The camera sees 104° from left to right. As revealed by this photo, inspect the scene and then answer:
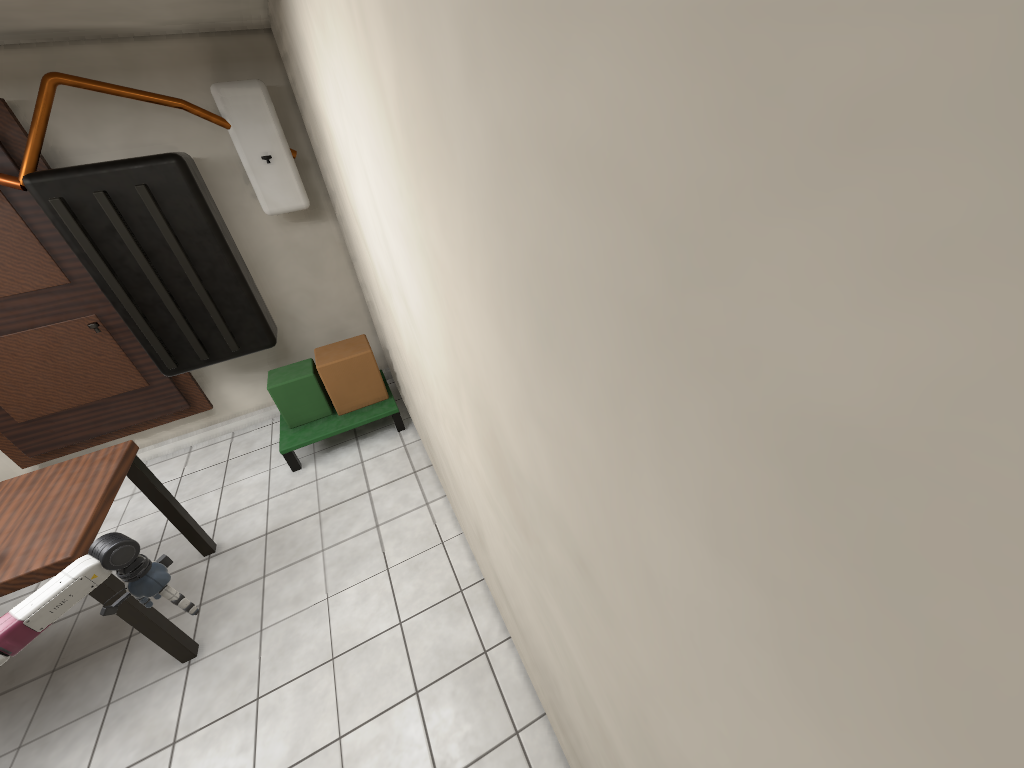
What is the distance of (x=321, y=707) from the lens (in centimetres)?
158.7

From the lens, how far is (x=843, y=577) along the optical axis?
16.9 cm

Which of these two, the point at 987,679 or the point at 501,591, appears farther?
the point at 501,591

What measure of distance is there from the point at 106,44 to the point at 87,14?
1.572 ft

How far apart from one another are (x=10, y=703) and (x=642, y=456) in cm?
302.2

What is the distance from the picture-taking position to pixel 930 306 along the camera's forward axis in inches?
4.49

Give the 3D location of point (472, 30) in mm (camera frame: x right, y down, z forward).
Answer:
(-29, -258, 290)

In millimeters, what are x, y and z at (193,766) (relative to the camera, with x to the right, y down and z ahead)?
(-1184, 1422, 1482)

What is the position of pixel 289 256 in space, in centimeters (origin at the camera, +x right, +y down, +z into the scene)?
(-161.9, -92.8, 290.1)

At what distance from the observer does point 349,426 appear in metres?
2.75

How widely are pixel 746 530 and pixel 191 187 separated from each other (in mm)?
2992

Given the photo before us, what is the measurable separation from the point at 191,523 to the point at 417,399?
1457 millimetres

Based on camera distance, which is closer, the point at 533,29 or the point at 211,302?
the point at 533,29

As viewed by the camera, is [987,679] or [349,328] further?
[349,328]

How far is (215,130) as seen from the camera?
2.43 meters

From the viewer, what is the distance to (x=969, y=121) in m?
0.10

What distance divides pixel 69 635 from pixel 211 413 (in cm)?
157.7

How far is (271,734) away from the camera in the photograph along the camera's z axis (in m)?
1.53

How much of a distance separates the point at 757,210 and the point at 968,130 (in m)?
0.06

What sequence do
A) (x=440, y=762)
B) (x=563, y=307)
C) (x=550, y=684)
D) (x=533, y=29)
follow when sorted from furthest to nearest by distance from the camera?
1. (x=440, y=762)
2. (x=550, y=684)
3. (x=563, y=307)
4. (x=533, y=29)

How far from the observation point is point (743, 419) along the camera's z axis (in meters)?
0.19

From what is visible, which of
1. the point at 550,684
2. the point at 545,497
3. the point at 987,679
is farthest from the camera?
the point at 550,684

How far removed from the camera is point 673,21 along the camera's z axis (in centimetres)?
15.3
